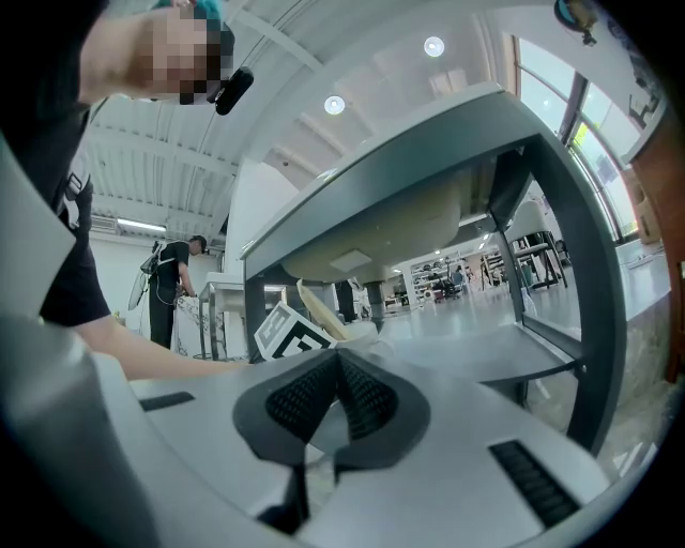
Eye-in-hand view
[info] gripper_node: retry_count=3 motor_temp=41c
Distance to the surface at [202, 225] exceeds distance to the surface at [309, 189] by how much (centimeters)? Roughly 264.5 cm farther from the camera.
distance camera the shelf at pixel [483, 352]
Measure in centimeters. Looks like 23.6 cm.
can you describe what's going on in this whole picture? it's a fisheye view from low down in a bright, white-walled room, with dark gripper jaws in the foreground and a metal-framed table just beyond. a person in dark clothes leans in at the left with their face blurred out, and someone else stands further back. there are big windows on the right and what looks like a workshop in the distance.
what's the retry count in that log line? 3
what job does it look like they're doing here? probably handling something under a table with a gripper
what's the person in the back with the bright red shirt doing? their shirt is black, not red; they seem to be standing at a table.
